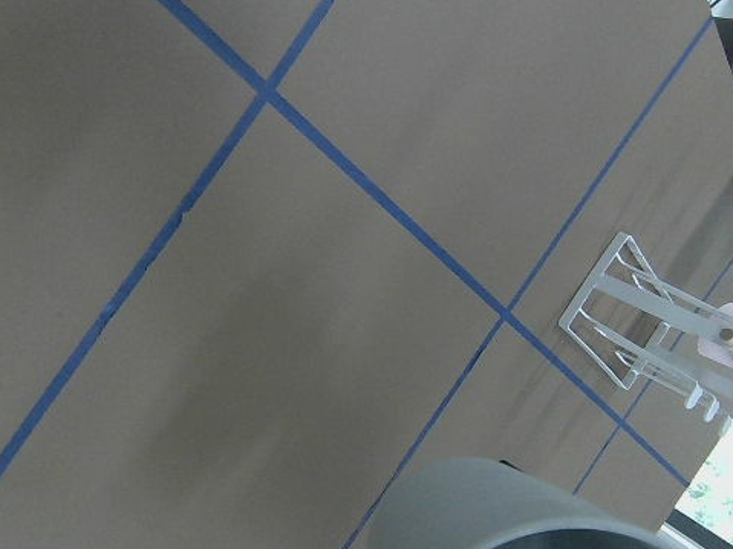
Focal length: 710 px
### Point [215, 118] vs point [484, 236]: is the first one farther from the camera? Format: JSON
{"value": false}

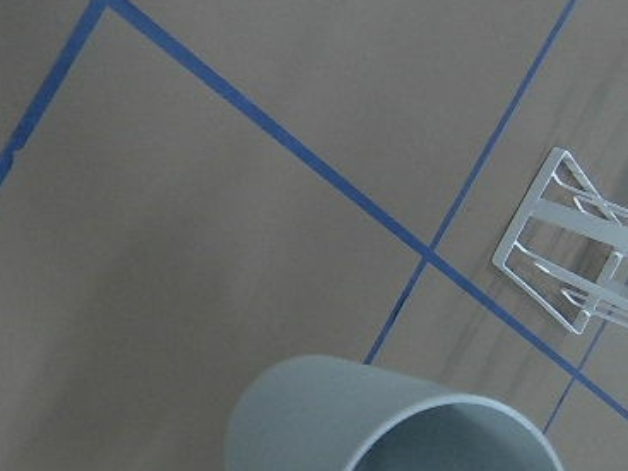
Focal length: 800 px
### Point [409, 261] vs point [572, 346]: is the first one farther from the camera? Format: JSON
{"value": false}

